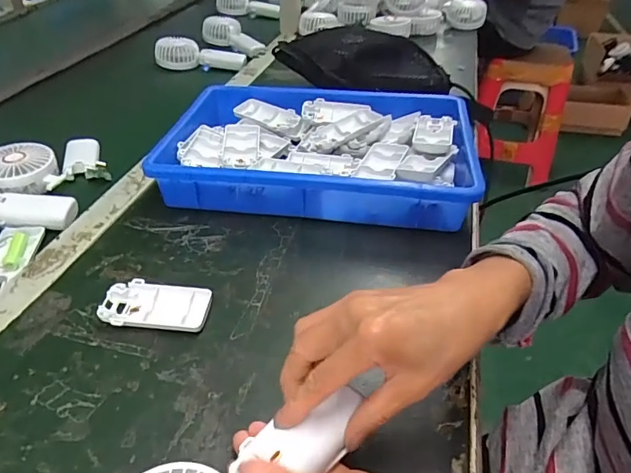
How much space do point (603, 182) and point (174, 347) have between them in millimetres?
366

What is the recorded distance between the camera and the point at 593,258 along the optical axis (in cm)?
35.8

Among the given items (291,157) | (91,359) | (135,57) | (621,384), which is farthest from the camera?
(135,57)

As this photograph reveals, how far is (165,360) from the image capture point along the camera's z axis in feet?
1.24

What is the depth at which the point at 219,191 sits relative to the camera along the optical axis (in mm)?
518

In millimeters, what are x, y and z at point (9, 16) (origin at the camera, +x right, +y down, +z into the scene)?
(-930, -667, 1368)

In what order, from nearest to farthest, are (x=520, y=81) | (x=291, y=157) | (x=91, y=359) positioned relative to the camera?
(x=91, y=359)
(x=291, y=157)
(x=520, y=81)

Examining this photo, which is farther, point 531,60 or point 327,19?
point 531,60

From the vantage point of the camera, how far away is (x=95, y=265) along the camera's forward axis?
470 millimetres

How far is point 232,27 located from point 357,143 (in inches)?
27.42

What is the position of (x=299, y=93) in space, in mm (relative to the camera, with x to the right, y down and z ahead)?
(-25, -209, 674)

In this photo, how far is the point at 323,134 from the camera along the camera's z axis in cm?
61.4

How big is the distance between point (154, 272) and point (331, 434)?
0.873 ft

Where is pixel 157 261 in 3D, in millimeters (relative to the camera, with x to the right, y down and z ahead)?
(-165, 26, 476)

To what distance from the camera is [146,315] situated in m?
0.41

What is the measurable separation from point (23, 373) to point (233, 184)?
263 millimetres

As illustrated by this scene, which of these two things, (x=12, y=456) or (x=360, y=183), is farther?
(x=360, y=183)

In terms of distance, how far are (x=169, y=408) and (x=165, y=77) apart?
2.800 ft

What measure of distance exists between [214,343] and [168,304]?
0.06 metres

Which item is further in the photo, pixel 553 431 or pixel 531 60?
pixel 531 60

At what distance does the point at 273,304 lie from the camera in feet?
1.41

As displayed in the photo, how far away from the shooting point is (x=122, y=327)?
1.311 ft

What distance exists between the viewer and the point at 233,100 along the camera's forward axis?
27.56 inches
